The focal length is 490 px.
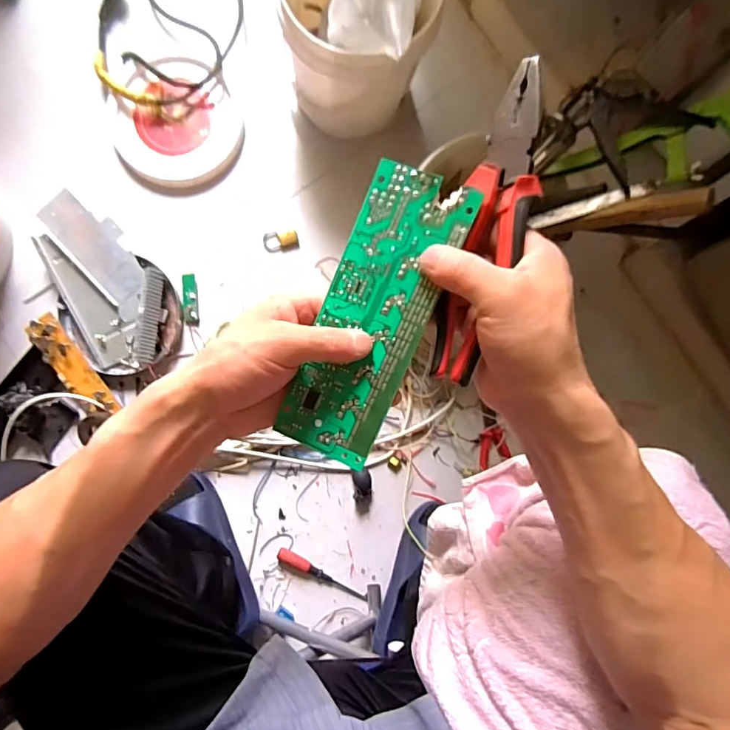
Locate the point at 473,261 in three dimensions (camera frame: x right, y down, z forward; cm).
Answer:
(6.1, -5.7, 30.2)

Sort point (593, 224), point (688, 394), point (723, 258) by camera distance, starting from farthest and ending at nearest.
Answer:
point (688, 394), point (723, 258), point (593, 224)

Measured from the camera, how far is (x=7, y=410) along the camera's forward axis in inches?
28.56

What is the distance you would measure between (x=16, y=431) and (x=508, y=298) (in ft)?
2.609

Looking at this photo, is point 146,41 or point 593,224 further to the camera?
point 146,41

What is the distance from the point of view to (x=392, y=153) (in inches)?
36.59

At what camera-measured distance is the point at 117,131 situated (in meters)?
0.843

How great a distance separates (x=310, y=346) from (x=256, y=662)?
0.322 m

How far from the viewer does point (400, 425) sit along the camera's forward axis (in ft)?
2.693

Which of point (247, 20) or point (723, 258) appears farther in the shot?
point (247, 20)

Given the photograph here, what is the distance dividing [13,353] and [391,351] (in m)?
0.779

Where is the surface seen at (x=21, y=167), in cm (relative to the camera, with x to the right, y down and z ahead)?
(-56.8, -31.8, 79.8)

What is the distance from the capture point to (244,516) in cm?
77.6

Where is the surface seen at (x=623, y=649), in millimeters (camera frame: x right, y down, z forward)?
(160, 180, 302)

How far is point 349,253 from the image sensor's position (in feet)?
1.097

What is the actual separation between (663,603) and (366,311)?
25.1 cm

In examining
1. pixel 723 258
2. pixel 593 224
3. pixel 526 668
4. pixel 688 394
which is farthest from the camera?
pixel 688 394

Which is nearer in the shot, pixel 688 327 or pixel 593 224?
pixel 593 224

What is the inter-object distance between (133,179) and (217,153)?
5.83 inches

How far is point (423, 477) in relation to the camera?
2.677 feet

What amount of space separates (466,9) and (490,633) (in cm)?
98.2

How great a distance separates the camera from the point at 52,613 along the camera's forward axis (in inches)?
10.90

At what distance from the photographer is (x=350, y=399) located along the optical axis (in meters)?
0.331
